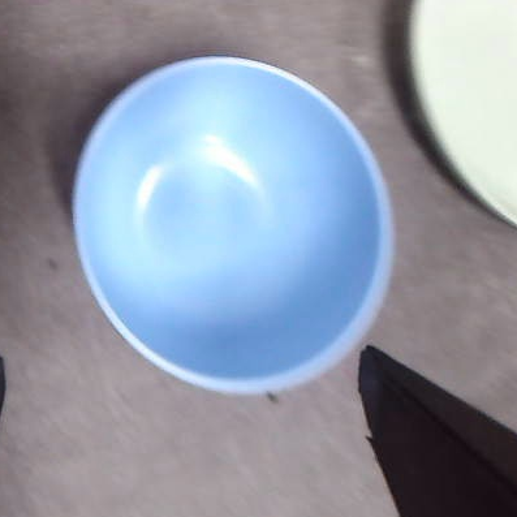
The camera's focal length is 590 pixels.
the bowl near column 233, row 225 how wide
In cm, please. The bowl near column 233, row 225: about 13.8 cm.
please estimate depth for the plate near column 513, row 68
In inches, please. Roughly 13.9 in.
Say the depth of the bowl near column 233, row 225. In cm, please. Depth: 29.4 cm.
